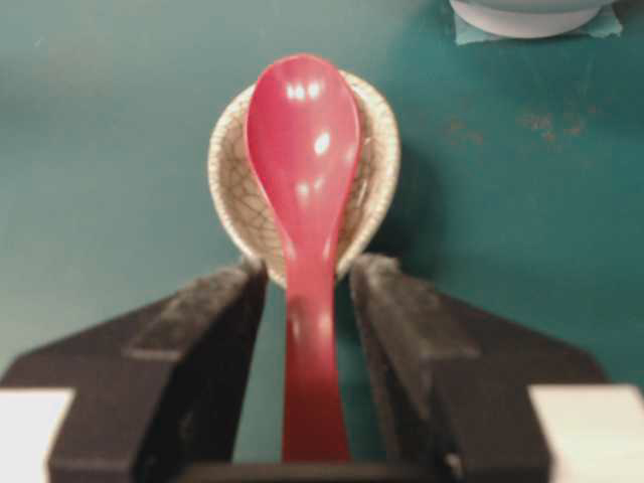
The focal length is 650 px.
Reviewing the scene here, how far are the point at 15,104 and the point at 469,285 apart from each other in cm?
22.3

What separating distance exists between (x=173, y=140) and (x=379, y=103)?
0.321 feet

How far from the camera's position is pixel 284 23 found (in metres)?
0.308

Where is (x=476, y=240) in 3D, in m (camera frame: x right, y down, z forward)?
(0.056, -0.004, 0.229)

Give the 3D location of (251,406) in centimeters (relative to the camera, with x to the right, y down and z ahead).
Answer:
(-2.1, 4.9, 20.9)

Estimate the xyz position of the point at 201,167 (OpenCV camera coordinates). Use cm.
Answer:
(-4.7, -3.4, 26.6)

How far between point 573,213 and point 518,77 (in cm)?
7.0

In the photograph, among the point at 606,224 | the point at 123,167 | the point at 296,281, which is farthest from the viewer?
the point at 123,167

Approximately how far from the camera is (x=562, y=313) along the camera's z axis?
8.27 inches

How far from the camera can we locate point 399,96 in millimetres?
271

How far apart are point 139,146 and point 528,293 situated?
0.168 m

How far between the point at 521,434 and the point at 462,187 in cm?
17.7

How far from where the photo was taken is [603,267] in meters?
0.217

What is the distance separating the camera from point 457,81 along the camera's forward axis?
0.272 metres

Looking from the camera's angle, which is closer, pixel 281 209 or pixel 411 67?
pixel 281 209

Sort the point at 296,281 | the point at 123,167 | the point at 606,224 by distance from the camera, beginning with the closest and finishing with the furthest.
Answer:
the point at 296,281
the point at 606,224
the point at 123,167

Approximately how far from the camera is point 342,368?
0.212 m

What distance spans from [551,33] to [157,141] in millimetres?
172

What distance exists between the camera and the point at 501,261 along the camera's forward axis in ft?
0.733

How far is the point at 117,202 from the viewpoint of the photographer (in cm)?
26.3

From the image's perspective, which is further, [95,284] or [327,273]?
[95,284]

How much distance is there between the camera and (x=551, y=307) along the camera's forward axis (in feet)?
0.695

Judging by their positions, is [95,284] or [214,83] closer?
[95,284]
